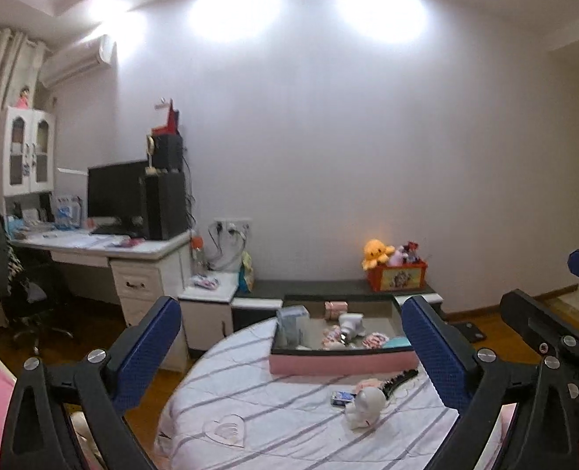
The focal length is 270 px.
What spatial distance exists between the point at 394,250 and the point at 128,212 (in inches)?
63.51

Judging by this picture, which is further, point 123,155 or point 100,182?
point 123,155

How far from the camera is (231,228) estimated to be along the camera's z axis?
1612mm

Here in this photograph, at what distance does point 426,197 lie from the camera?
154.9 cm

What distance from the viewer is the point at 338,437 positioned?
0.953 ft

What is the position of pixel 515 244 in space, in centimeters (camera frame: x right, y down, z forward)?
(177.3, 10.3, 157.8)

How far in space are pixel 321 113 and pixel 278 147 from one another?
32.8 centimetres

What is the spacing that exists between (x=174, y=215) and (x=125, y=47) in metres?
1.452

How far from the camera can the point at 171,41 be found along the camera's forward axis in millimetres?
1398

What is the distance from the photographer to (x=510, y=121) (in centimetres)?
140.7

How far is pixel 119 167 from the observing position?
1.424 metres

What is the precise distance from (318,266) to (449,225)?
3.023 feet

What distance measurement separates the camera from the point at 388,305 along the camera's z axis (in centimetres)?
62.2

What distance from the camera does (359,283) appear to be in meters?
1.601

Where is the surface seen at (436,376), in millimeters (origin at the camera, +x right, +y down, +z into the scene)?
(52, 52, 77)

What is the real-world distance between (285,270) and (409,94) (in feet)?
4.517

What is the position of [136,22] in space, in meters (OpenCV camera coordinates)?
(-1.200, -1.630, 1.355)

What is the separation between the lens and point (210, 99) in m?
1.481

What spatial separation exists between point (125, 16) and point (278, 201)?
203.0 cm

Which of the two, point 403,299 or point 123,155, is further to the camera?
point 123,155

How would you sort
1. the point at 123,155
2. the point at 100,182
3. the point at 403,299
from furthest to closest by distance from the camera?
1. the point at 123,155
2. the point at 100,182
3. the point at 403,299

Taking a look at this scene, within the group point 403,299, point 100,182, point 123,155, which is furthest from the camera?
point 123,155

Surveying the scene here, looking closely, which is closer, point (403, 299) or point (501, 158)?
point (403, 299)
